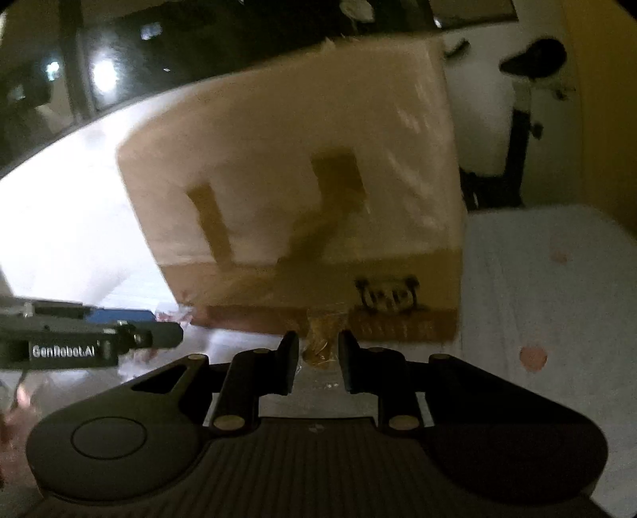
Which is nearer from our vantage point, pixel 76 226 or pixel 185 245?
pixel 185 245

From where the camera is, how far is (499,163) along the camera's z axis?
99.1cm

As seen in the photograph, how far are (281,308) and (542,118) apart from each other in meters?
0.908

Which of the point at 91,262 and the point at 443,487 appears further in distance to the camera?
the point at 91,262

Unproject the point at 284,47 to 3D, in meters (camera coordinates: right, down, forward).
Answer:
(-0.161, -1.121, 1.236)

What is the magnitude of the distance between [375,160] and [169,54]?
4.668 feet

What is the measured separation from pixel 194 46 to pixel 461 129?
1272mm

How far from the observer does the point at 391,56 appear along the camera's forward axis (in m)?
0.133

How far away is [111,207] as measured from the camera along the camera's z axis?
0.970 meters

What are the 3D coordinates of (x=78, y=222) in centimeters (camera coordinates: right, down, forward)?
(-94.3, -17.1, 90.6)

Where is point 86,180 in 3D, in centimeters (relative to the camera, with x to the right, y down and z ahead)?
(-89.6, -33.0, 88.2)

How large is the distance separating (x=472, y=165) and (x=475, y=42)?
54.0 cm

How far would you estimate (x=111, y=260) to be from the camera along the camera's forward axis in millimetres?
1026

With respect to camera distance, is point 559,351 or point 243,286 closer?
point 559,351

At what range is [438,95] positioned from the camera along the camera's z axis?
13.8 cm

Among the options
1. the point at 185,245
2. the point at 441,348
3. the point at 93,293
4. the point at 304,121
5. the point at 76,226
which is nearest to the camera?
the point at 304,121

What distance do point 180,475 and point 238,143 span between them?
196 mm

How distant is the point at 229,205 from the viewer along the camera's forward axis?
218mm

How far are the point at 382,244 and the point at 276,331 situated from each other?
14.1 centimetres

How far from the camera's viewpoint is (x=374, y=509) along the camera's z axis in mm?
33

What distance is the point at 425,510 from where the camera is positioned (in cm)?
3.1

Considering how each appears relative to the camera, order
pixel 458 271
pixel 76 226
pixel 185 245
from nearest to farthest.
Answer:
1. pixel 458 271
2. pixel 185 245
3. pixel 76 226

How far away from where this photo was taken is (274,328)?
0.910 feet
